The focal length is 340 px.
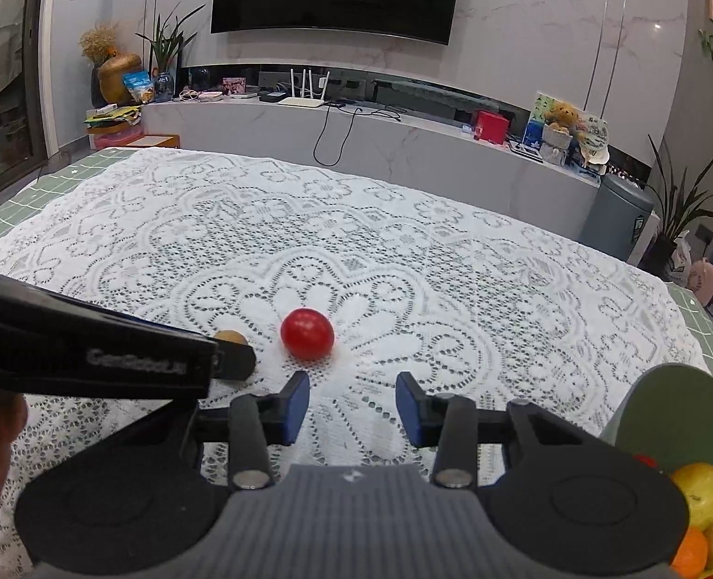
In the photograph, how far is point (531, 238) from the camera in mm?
387

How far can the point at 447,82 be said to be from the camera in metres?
1.353

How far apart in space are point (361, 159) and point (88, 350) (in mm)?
1489

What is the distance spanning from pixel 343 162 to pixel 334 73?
0.492 metres

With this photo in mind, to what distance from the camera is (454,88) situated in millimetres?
1382

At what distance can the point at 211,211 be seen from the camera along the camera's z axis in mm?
338

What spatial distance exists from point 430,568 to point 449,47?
1.699 m

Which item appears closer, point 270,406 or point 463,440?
point 463,440

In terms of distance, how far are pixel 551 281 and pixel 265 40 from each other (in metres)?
1.791

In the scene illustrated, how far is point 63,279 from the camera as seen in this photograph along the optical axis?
0.738 ft

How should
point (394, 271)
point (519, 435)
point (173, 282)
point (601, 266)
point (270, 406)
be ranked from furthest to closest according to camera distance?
point (601, 266) > point (394, 271) > point (173, 282) > point (270, 406) > point (519, 435)

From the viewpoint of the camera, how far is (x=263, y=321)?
0.743 ft

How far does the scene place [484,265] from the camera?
1.049 ft

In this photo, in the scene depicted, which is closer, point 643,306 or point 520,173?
point 643,306

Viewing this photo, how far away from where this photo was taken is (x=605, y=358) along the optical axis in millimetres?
237

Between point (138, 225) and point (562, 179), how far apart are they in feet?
4.842

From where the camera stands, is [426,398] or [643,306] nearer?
[426,398]

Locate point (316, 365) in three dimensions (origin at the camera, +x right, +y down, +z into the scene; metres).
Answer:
(-0.024, 0.045, 0.204)

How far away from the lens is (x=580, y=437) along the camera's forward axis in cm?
6.4

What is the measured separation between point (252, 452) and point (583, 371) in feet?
0.841

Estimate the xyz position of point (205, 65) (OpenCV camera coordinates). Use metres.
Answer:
(-0.866, -1.300, 1.558)

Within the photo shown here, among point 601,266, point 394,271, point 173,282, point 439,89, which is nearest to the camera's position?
point 173,282

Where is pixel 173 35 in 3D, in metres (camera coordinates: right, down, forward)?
(-1.031, -1.453, 1.364)
